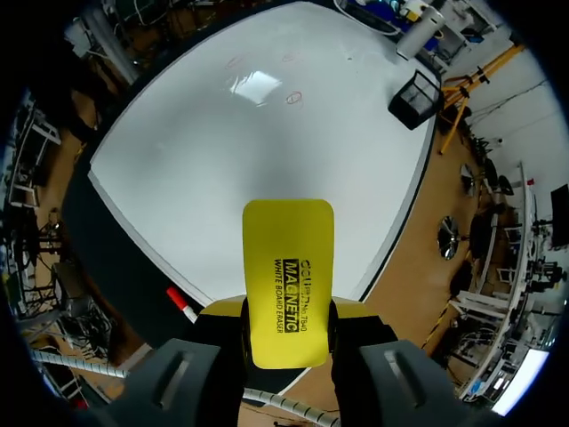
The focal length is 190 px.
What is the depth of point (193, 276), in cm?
23.5
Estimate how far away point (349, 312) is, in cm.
8.6
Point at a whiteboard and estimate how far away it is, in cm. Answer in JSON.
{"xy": [271, 110], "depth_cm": 27.0}
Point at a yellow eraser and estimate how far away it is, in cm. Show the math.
Position in the image: (287, 233)
Edge pixels: (245, 284), (331, 284)
Span in pixels = 331 - 245 = 86 px
Real span: about 4.5 cm
Depth = focal length * real span / span in pixels = 190 * 4.5 / 86 = 9.9 cm
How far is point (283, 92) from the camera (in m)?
0.28
